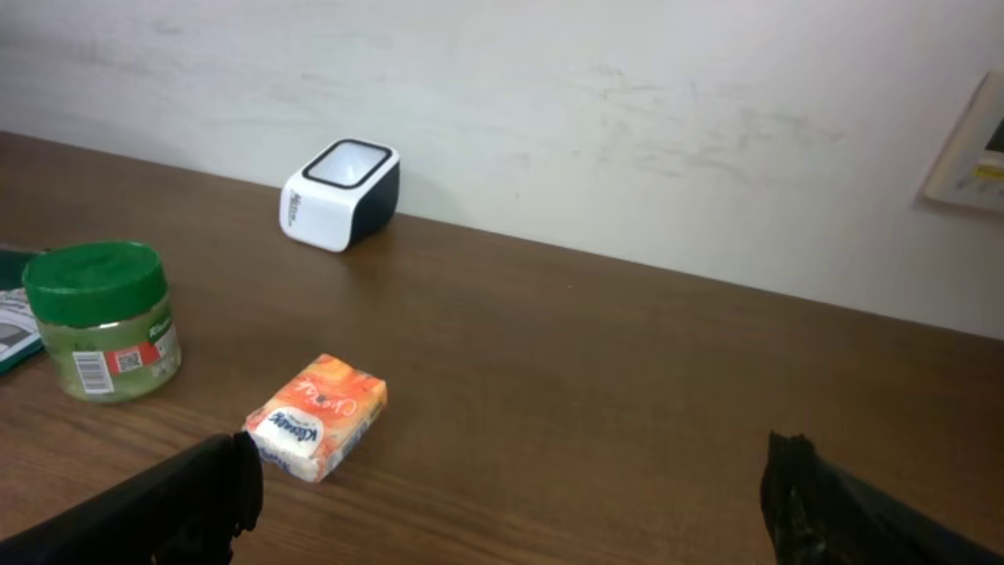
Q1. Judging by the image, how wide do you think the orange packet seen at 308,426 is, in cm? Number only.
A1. 7.4

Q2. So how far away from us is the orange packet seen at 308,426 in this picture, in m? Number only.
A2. 0.292

